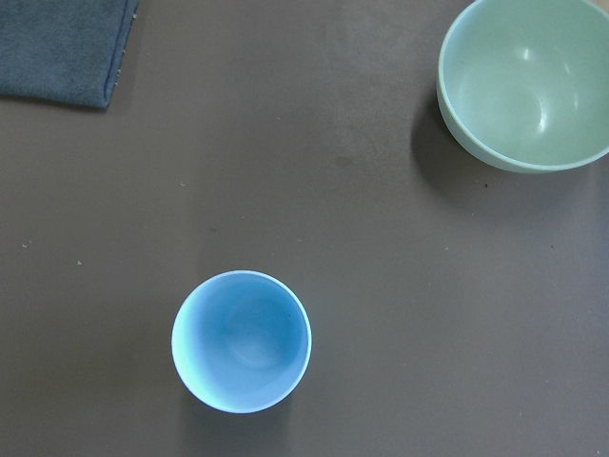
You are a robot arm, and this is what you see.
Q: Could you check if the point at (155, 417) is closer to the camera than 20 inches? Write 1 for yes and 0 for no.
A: 1
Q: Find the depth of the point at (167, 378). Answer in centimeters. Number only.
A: 32.1
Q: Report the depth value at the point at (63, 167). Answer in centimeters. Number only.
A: 35.0
